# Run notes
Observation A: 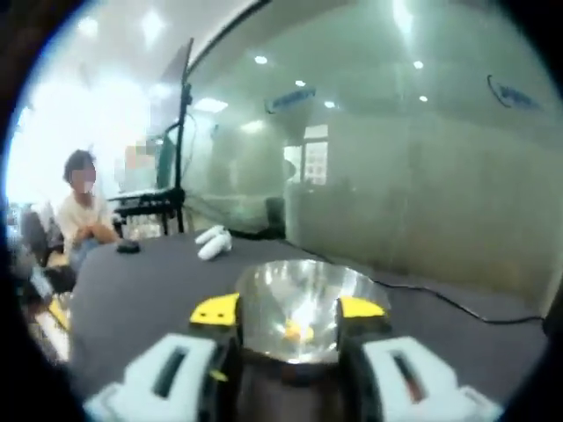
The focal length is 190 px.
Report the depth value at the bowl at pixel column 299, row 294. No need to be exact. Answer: Approx. 248 mm.
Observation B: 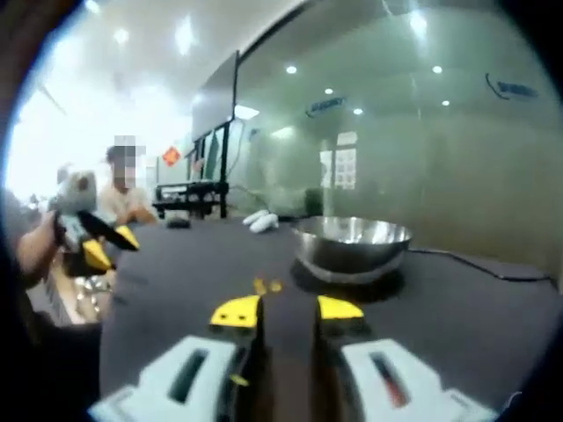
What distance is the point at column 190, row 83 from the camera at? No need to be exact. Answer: Approx. 2144 mm.
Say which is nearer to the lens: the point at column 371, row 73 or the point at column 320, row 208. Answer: The point at column 371, row 73.
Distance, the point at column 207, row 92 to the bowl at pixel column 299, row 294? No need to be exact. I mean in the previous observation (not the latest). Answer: Approx. 1459 mm.
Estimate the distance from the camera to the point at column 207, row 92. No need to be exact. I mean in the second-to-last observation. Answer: Approx. 1069 mm.
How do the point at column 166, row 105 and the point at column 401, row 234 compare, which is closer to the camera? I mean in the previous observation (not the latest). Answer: The point at column 401, row 234.
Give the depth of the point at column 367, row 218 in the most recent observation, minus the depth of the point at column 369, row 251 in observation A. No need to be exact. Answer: 138 mm.
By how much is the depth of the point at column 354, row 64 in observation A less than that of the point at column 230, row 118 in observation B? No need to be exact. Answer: 242 mm.
